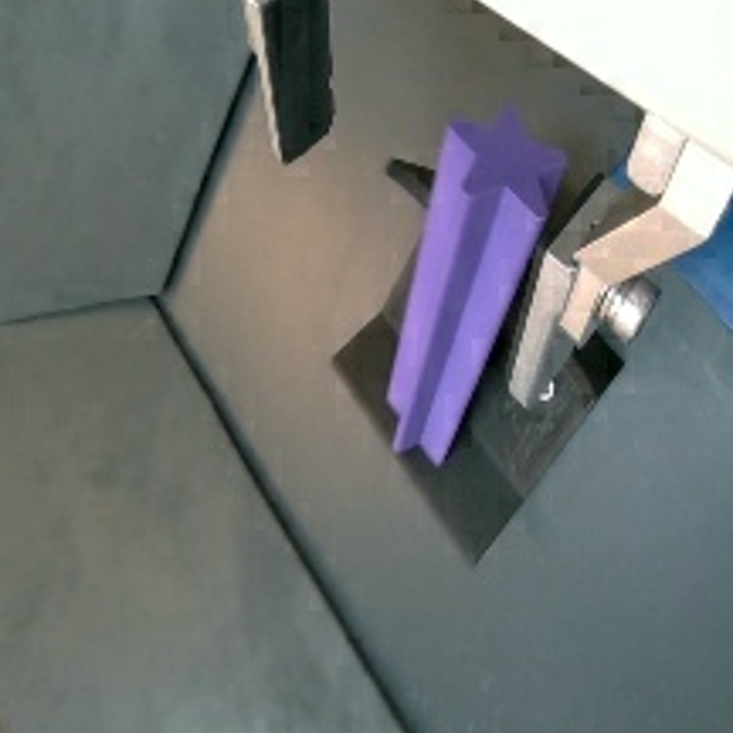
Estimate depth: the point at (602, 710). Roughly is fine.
29 cm.
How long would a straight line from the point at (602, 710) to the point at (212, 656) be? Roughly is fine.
25 cm.
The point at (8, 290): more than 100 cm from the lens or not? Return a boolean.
False
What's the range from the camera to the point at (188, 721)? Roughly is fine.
35 cm.
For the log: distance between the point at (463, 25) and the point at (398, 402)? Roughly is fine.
16 cm.
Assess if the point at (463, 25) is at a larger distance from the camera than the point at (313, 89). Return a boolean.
True
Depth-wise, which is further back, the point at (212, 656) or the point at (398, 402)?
The point at (212, 656).
